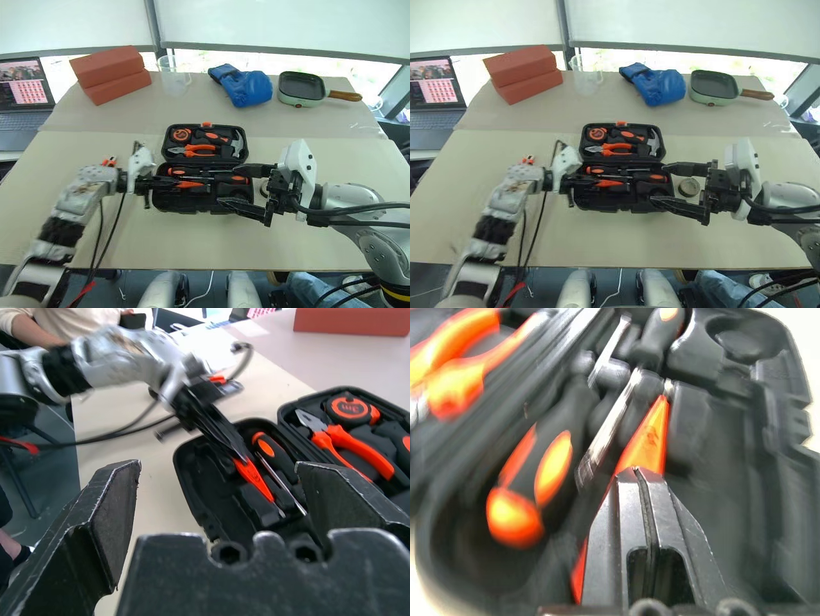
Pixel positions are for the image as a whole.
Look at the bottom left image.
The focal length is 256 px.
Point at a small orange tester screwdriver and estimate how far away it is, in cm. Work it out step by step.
Location: (253, 477)
Opposite edges: (239, 460), (284, 516)
Size in the image = sqrt((284 - 239)^2 + (516 - 460)^2) = 72 px
Physical size ≈ 7.8 cm
Distance = focal length * physical size / size in the image = 256 * 7.8 / 72 = 27.7 cm
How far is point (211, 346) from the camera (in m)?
0.597
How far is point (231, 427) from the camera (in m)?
0.292
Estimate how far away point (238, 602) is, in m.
0.039
